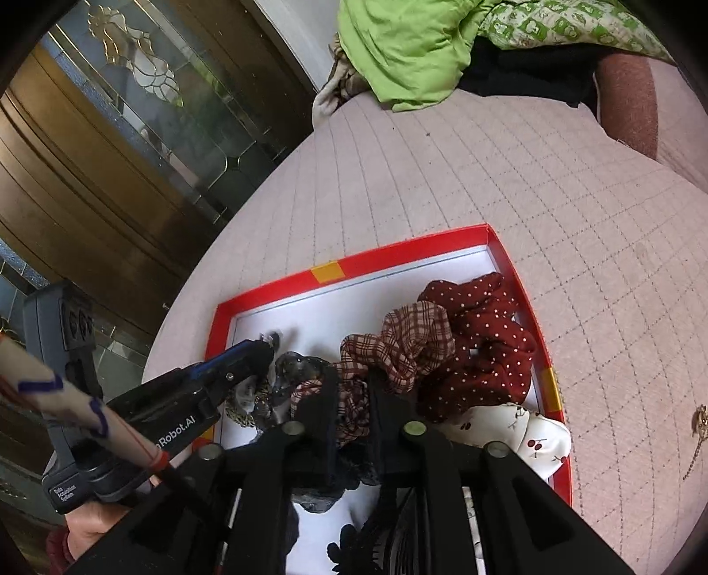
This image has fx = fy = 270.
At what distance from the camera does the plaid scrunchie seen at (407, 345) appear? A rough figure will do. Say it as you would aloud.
twelve centimetres
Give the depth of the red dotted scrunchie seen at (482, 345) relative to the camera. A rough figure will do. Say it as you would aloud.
thirteen centimetres
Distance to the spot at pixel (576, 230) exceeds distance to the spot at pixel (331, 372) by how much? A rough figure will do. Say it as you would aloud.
six centimetres
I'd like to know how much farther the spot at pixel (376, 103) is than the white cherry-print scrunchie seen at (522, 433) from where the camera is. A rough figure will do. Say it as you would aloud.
thirty-one centimetres
